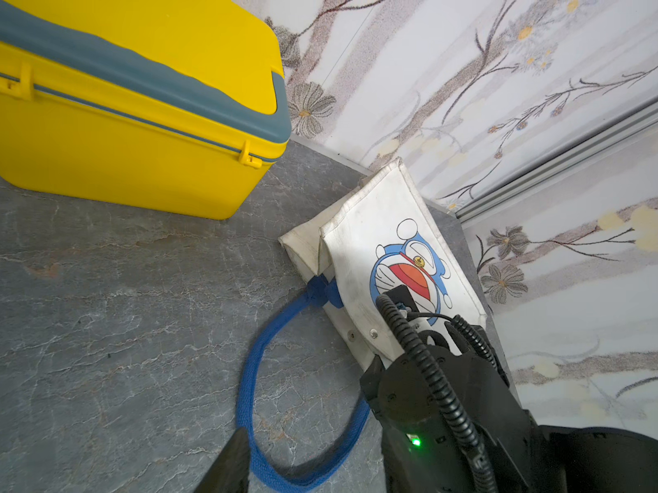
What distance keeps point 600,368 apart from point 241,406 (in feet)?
2.396

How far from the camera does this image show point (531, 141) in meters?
0.637

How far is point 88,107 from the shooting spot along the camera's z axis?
0.560 feet

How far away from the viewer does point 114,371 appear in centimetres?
21.6

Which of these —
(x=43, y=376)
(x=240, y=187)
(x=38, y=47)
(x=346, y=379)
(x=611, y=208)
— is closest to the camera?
(x=38, y=47)

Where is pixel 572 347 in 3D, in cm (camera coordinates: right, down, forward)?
(53.2, 20.7, 63.4)

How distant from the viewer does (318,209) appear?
42.3cm

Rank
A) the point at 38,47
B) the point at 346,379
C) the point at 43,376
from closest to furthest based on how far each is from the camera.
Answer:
1. the point at 38,47
2. the point at 43,376
3. the point at 346,379

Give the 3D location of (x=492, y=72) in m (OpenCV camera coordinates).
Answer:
(0.270, -0.272, 0.469)

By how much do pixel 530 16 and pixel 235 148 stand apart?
46.6cm

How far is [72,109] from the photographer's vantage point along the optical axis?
0.560 feet

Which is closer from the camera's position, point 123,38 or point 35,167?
point 123,38

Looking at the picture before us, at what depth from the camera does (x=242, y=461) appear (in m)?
0.076

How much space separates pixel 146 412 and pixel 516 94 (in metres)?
0.695

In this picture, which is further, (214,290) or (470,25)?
(470,25)

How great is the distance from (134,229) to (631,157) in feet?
2.931

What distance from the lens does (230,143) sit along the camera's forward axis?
0.747 ft

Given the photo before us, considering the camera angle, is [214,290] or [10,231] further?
[214,290]

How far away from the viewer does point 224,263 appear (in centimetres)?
30.1

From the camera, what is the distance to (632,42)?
466mm

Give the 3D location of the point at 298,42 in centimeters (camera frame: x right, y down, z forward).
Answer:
(-4.3, -26.3, 37.4)

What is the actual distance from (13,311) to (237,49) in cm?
25.8

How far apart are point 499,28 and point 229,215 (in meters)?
0.458
